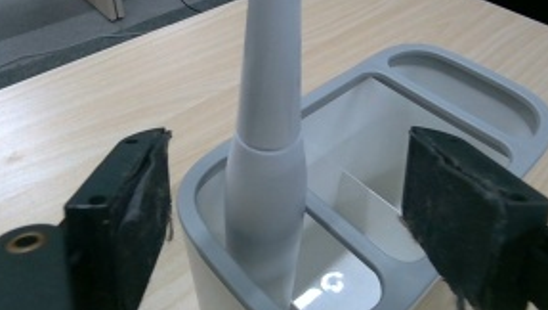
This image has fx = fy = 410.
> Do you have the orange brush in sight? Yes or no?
No.
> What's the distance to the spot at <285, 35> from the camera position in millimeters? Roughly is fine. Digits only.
81
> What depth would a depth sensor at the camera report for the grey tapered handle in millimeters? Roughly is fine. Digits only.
87
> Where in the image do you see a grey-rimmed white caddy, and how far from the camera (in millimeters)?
<463, 88>, 190 mm
